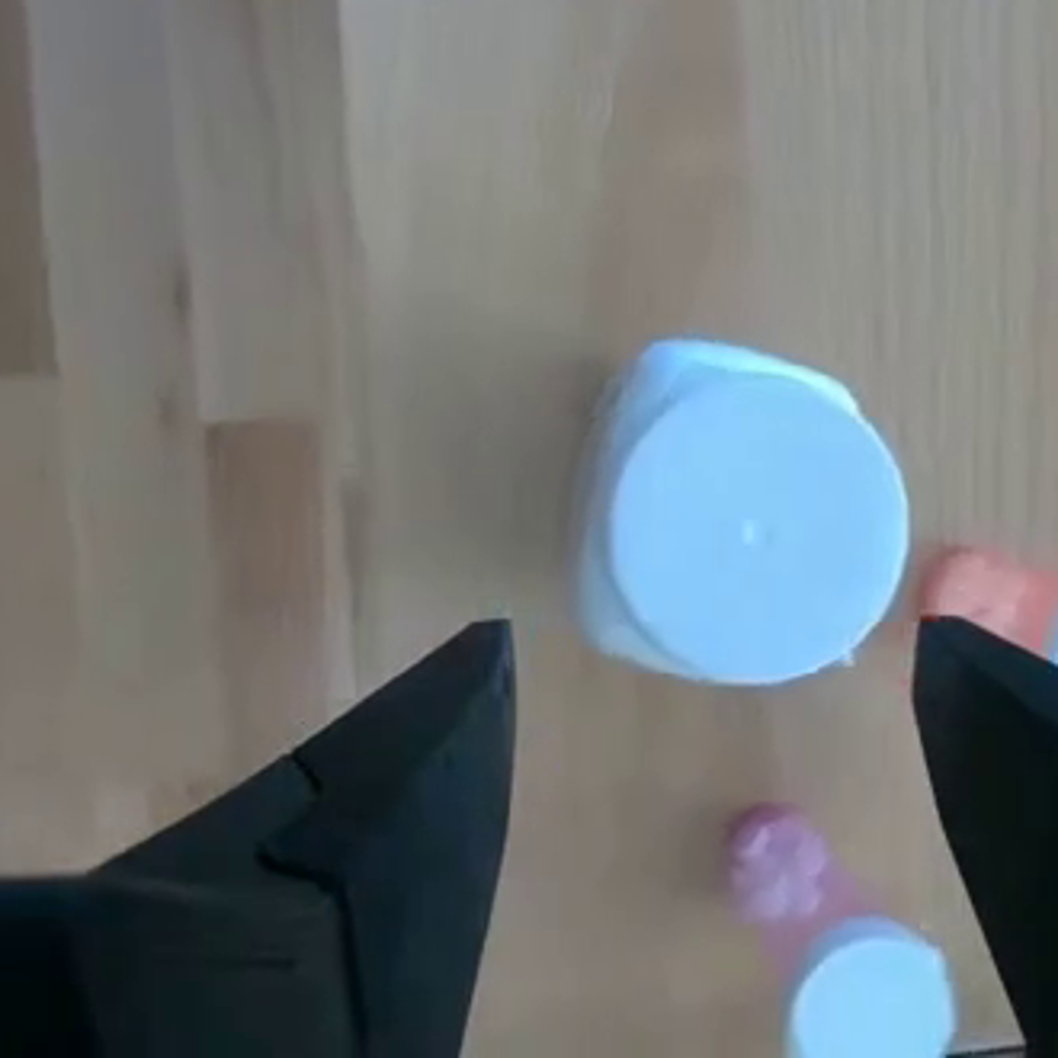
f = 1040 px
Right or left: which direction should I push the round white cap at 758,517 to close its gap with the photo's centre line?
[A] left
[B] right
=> [A] left
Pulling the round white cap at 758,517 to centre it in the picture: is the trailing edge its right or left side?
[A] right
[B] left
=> [A] right
